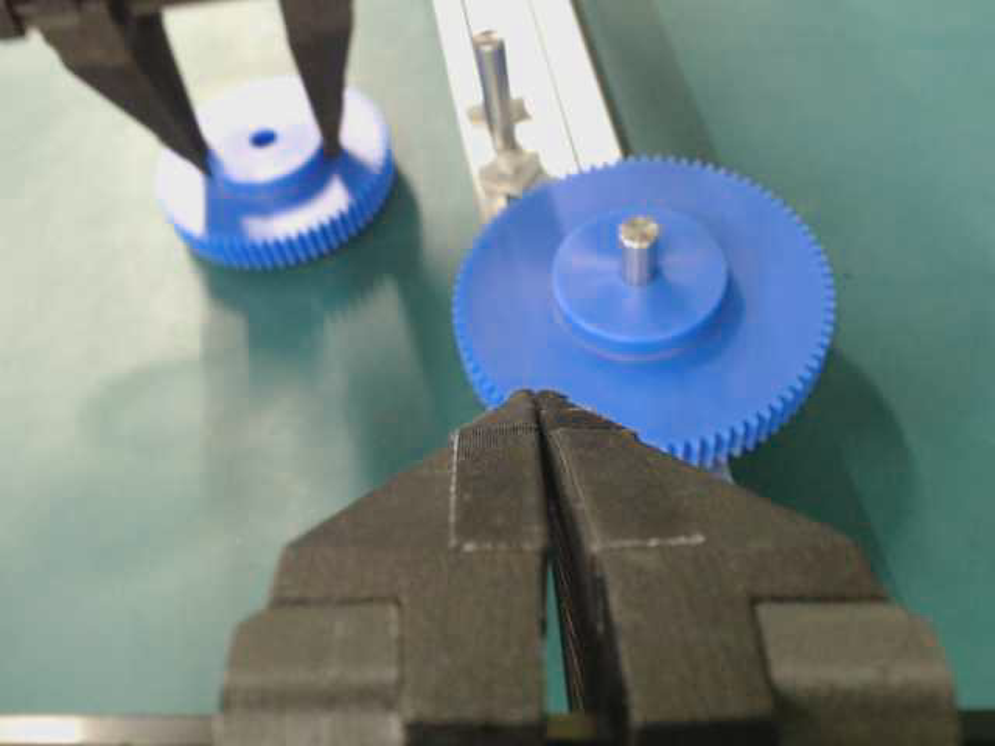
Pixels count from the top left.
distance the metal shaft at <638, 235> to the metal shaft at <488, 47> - 10.4 cm
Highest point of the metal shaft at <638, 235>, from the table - 7.9 cm
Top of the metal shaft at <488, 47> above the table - 8.0 cm
